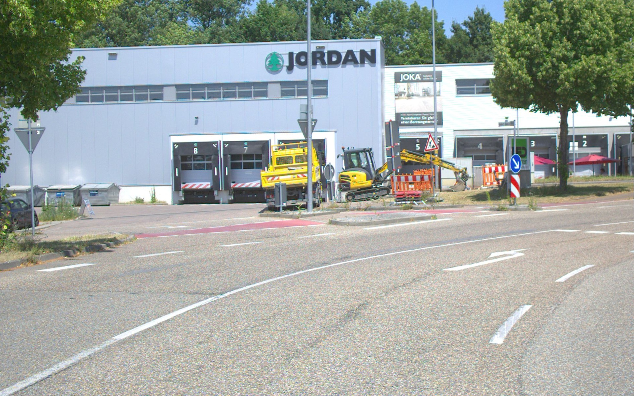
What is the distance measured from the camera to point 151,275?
16.6 metres

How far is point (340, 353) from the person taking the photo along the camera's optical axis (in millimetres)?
9491

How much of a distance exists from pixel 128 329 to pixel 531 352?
3956 mm

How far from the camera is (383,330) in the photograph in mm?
10846

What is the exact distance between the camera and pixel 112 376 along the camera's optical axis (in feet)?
27.8

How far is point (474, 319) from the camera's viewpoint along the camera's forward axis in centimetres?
1162

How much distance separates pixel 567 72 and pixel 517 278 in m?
29.4

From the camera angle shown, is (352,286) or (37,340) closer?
(37,340)

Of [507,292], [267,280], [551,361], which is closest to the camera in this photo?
[551,361]

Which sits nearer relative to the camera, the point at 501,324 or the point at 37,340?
the point at 37,340

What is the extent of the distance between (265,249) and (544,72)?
2537 centimetres

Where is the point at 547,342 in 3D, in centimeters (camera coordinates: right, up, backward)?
(209, -133, -1018)

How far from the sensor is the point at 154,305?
1309cm

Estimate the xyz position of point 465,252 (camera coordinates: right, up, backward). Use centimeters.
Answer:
(275, -106, -2068)

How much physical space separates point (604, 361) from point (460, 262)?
373 inches

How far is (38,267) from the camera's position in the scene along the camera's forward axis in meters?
17.7

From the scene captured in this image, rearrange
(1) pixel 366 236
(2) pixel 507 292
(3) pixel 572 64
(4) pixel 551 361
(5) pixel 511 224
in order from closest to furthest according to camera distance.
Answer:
(4) pixel 551 361 < (2) pixel 507 292 < (1) pixel 366 236 < (5) pixel 511 224 < (3) pixel 572 64

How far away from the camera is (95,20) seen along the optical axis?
1978cm

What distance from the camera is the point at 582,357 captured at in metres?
9.27

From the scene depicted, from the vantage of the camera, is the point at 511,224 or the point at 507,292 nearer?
the point at 507,292

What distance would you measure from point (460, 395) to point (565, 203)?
31584 millimetres

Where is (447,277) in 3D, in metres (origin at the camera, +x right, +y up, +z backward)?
(1.89, -1.18, -16.17)

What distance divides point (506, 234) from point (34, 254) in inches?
438
